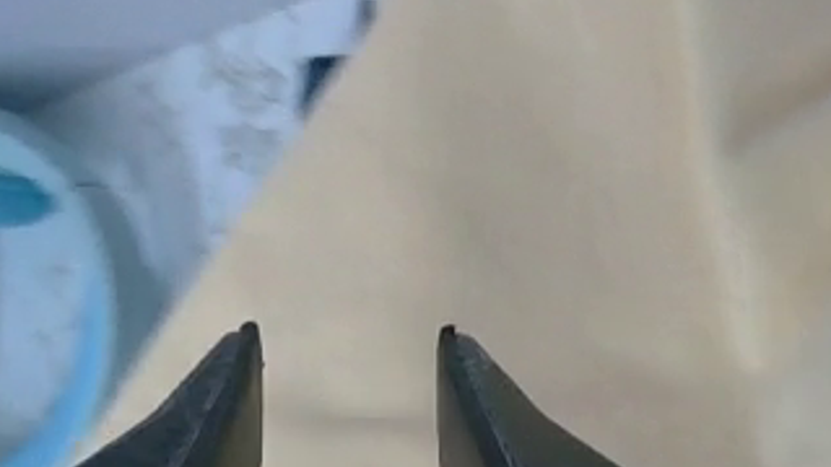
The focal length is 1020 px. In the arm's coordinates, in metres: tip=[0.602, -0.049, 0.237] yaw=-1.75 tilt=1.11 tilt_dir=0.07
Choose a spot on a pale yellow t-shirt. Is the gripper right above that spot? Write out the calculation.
Pale yellow t-shirt: at (705, 190)
Going straight down, the gripper lands at: (559, 376)
Gap right in the picture ≈ 0.038 m
Gap up in the picture ≈ 0.042 m
Picture right, in the arm's axes = (cos(yaw), sin(yaw)) = (cos(-1.75), sin(-1.75)) = (-0.178, -0.984)
Picture up, in the arm's axes = (-sin(yaw), cos(yaw)) = (0.984, -0.178)
Move = gap right * picture right + gap up * picture up = 0.038 * (-0.178, -0.984) + 0.042 * (0.984, -0.178) = (0.035, -0.045) m
Goal = tip + move = (0.602, -0.049) + (0.035, -0.045) = (0.637, -0.094) m
Distance to move = sqrt(0.035^2 + (-0.045)^2) = 0.057 m
Lined up (within 0.02 m)? 0.057 >= 0.02, so no
